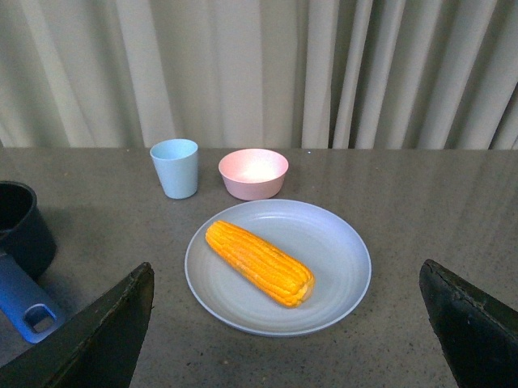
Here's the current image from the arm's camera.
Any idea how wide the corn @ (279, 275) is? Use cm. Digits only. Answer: 4.8
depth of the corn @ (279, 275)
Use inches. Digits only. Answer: 13.9
